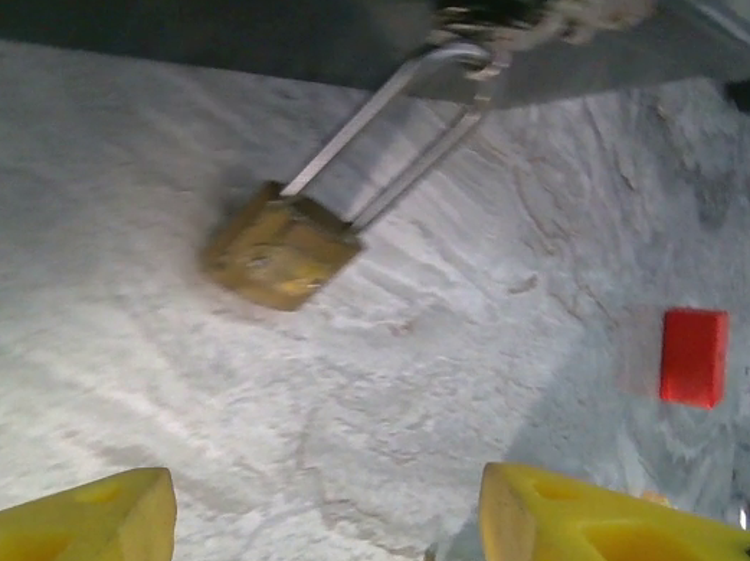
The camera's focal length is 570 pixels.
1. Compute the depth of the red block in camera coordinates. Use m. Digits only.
0.360
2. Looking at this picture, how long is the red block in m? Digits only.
0.062
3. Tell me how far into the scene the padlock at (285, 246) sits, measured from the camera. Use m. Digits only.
0.122
